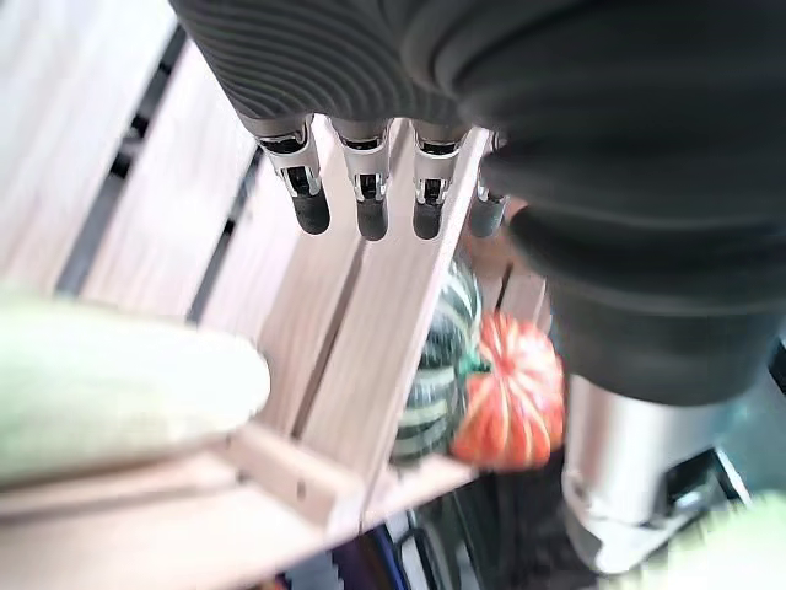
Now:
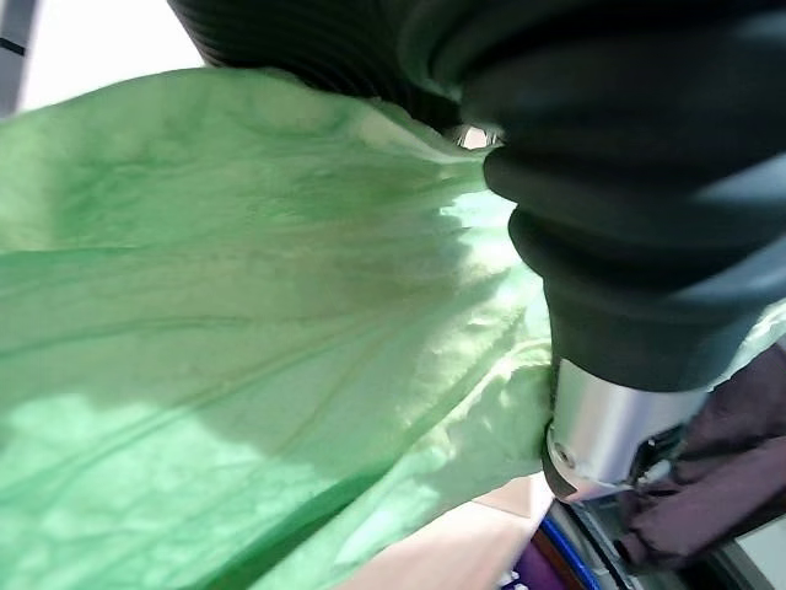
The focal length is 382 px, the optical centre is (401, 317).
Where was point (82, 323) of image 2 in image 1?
out of view
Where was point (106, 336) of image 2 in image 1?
out of view
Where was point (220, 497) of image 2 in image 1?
out of view
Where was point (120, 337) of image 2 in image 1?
out of view
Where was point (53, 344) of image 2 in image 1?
out of view
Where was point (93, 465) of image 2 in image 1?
out of view
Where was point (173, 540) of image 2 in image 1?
out of view
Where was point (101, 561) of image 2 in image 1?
out of view
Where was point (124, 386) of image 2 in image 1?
out of view
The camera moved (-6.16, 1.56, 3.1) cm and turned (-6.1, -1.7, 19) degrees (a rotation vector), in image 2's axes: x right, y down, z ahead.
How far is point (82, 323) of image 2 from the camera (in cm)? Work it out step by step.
Match in image 1: out of view, so can't triangulate
Estimated depth: about 9.8 cm
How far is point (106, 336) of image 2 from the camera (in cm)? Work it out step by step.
Match in image 1: out of view, so can't triangulate
Estimated depth: about 9.8 cm
